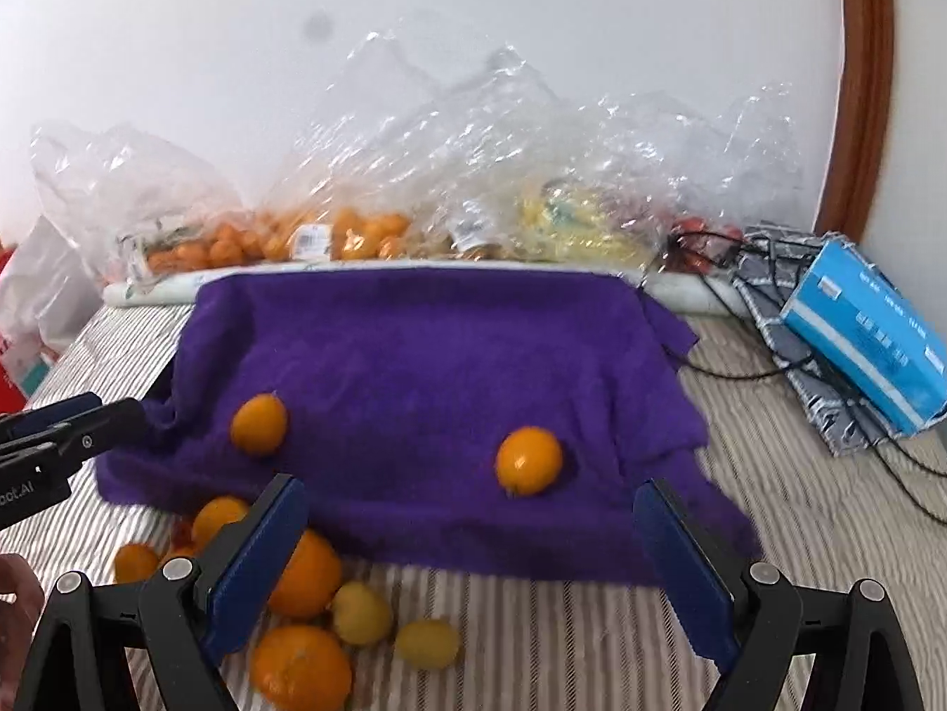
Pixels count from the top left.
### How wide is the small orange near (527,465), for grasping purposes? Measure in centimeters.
3.2

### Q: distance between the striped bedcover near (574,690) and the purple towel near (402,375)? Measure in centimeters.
21.4

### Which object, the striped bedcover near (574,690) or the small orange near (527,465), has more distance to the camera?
small orange

